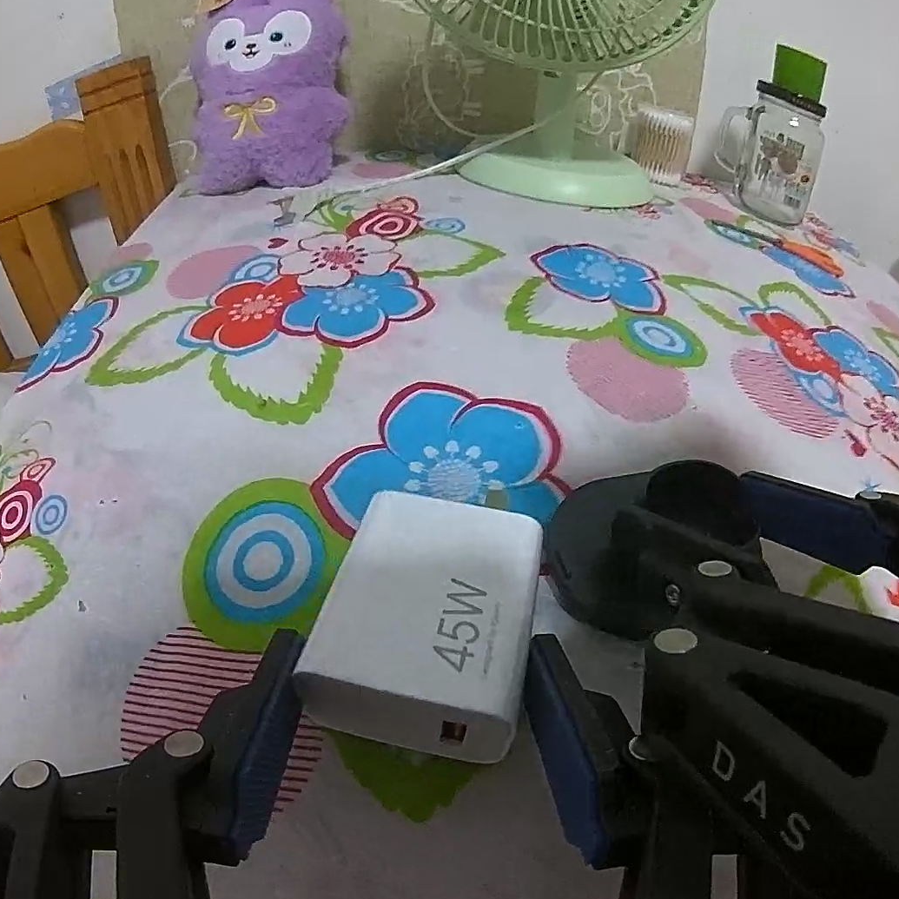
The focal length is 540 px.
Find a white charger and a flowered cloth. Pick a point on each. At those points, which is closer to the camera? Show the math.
White charger: pixel (428, 624), depth ≈ 10.7 cm
Flowered cloth: pixel (318, 383), depth ≈ 20.7 cm
Depths: 10.7 < 20.7
Closer: white charger
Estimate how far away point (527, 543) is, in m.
0.120
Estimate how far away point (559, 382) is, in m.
0.206
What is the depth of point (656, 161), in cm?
39.9
